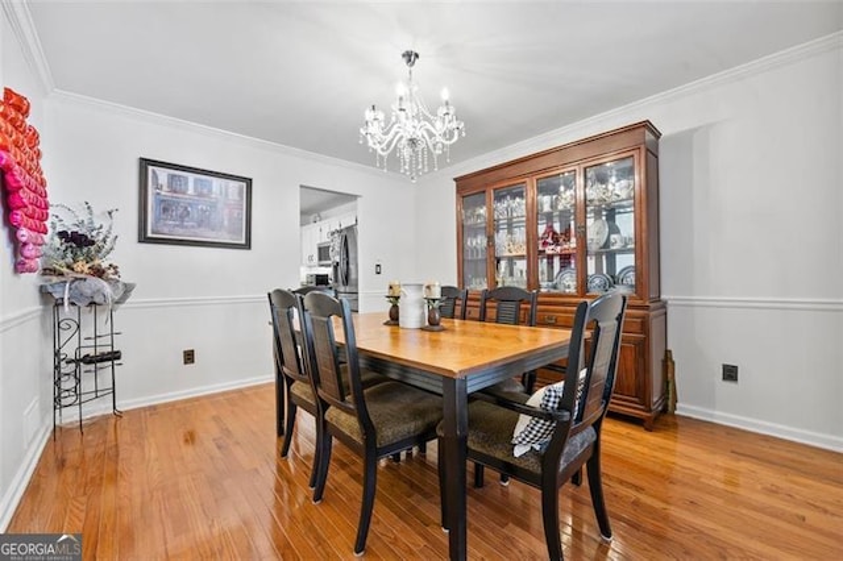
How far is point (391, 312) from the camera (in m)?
2.29
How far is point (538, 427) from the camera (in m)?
1.26
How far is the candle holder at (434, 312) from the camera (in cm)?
207.2
